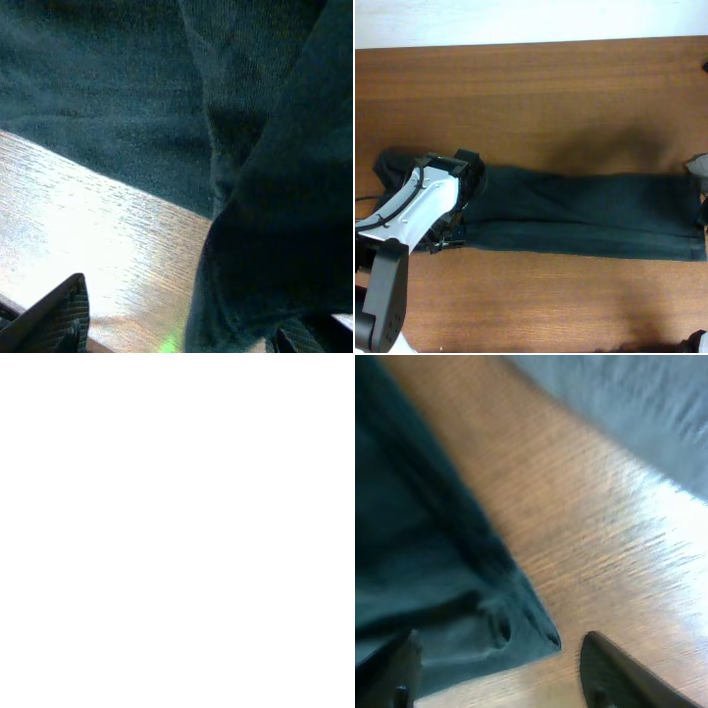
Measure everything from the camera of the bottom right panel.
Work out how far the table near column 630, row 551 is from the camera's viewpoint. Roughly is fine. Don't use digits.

One hundred twenty-one millimetres.

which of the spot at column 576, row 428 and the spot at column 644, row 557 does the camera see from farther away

The spot at column 644, row 557.

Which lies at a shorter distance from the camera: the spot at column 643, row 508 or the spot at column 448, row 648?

The spot at column 643, row 508.

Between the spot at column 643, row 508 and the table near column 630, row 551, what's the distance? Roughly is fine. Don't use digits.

Eighteen millimetres.

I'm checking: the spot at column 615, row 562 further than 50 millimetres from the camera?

Yes.

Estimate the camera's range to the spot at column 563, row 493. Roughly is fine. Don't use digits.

One hundred six millimetres.

